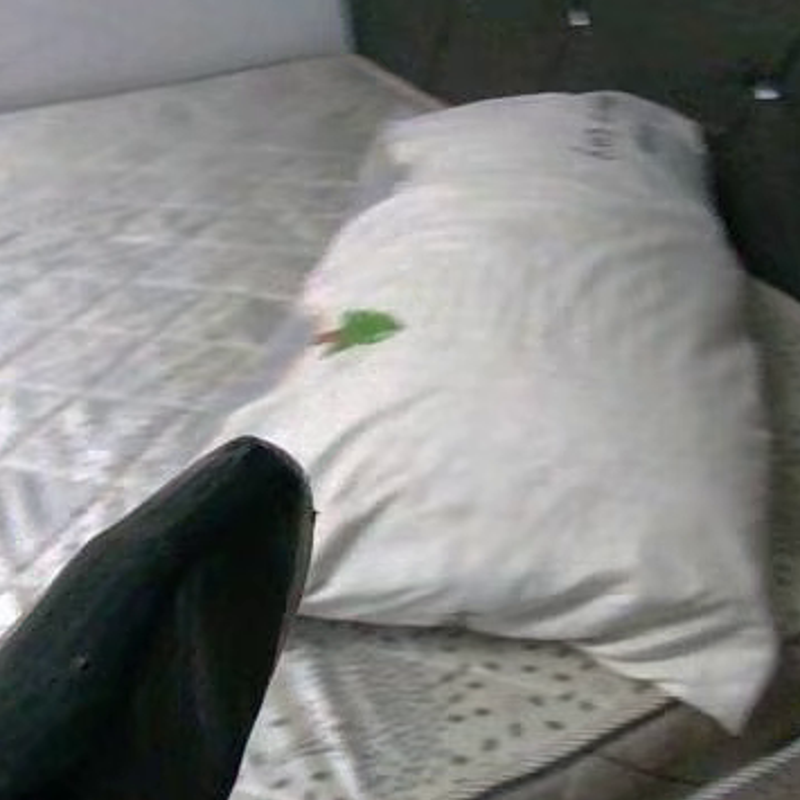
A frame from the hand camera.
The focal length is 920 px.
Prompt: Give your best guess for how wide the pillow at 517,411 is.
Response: 29.2 cm

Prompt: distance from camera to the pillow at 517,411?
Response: 49.3 cm

